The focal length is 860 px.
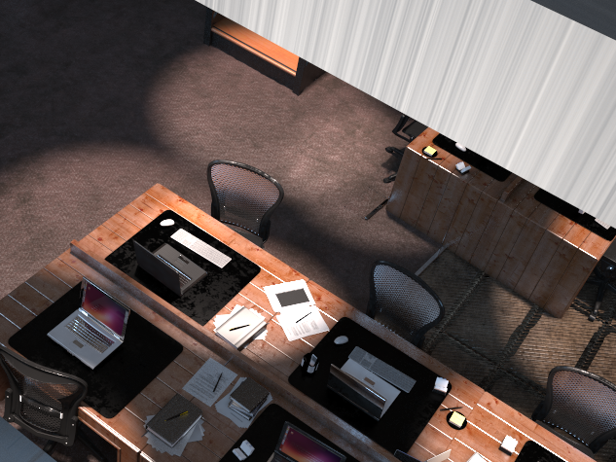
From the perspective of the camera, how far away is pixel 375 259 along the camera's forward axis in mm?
7182

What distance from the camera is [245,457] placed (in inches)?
192

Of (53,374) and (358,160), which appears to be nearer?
(53,374)

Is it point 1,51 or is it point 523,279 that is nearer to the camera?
point 523,279

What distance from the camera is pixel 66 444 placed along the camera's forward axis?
16.8 feet

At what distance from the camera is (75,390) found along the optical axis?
5.00 m

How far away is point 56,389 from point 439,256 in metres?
3.56

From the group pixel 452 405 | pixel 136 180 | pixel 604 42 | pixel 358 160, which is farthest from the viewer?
pixel 358 160

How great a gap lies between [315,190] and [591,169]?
736 cm

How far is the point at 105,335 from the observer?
5.26 meters

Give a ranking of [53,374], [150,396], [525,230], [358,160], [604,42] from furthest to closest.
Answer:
[358,160]
[525,230]
[150,396]
[53,374]
[604,42]

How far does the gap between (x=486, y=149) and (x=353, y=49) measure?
59mm

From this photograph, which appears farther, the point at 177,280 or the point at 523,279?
the point at 523,279

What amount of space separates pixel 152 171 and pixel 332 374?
307 cm

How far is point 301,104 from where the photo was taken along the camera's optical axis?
8.46 m

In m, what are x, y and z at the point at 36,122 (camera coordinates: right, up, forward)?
(-2.42, 0.97, 7.63)

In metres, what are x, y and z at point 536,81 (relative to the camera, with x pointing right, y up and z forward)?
(0.07, 0.05, 0.28)

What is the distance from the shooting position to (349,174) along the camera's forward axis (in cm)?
786

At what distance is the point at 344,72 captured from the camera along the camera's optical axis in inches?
12.6

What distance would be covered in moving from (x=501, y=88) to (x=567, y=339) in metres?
7.01

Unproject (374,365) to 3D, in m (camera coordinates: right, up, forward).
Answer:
(0.42, -0.85, 5.48)

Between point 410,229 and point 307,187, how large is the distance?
98 centimetres

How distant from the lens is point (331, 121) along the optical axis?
836 centimetres
